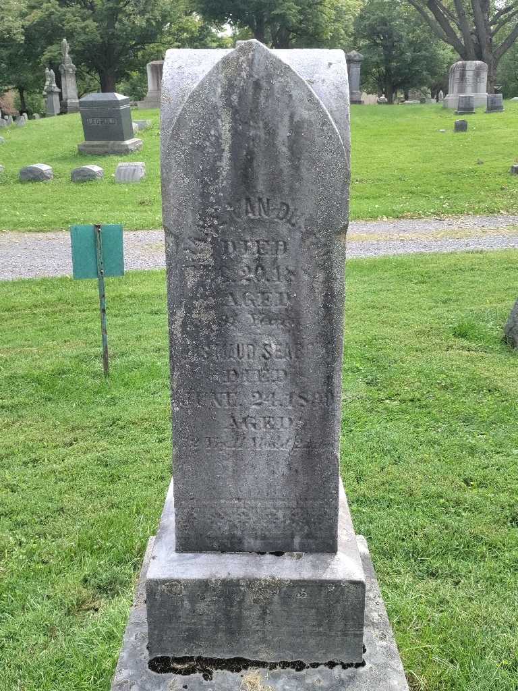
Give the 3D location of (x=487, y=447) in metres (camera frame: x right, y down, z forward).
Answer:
(1.77, 0.79, 5.12)

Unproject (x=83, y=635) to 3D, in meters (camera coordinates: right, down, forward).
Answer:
(-0.90, 1.49, 3.40)

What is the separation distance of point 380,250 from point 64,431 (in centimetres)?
810

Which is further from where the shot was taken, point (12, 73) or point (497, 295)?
point (12, 73)

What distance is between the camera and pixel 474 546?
404 cm

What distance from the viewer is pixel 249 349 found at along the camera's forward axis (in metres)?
2.83

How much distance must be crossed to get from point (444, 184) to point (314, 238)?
623 inches

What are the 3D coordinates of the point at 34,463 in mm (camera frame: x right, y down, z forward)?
(-1765, 924, 5188)

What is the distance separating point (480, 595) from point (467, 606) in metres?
0.14

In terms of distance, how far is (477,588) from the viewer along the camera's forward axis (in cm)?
370

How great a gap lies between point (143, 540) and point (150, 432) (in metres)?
1.52

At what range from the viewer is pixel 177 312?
9.02 feet

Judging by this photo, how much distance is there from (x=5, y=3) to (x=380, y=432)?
41.7 m

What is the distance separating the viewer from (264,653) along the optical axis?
3.04 m

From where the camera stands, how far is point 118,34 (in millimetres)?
39625

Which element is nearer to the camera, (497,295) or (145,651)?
(145,651)

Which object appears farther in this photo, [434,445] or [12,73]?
[12,73]

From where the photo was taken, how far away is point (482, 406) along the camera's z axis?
226 inches

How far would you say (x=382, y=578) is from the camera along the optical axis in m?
3.78

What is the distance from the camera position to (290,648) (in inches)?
119

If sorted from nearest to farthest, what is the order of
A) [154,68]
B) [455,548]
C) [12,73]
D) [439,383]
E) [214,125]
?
1. [214,125]
2. [455,548]
3. [439,383]
4. [154,68]
5. [12,73]

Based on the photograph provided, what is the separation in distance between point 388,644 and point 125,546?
5.78 ft

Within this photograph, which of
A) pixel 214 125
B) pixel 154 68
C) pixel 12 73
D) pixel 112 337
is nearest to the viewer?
pixel 214 125
